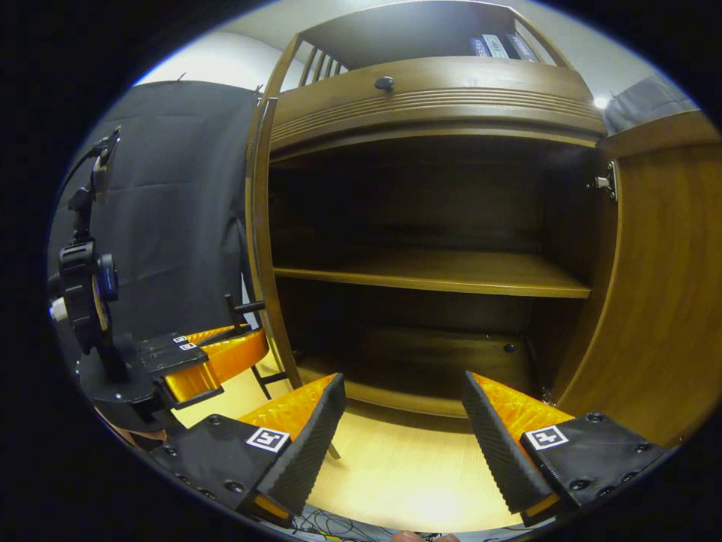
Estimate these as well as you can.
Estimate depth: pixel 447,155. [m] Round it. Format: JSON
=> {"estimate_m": 0.40}
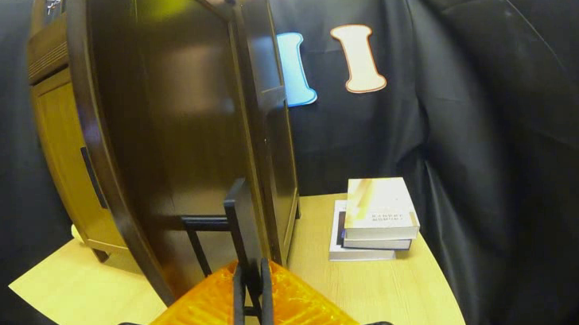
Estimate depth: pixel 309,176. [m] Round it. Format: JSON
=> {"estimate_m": 0.98}
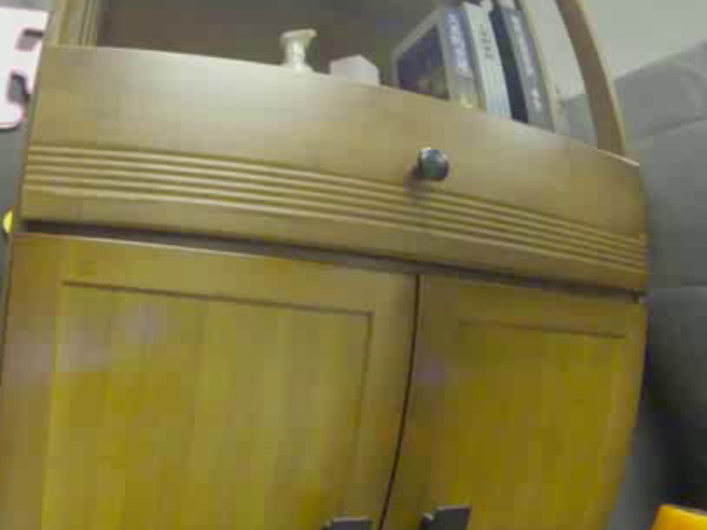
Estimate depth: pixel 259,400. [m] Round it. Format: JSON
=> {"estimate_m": 0.34}
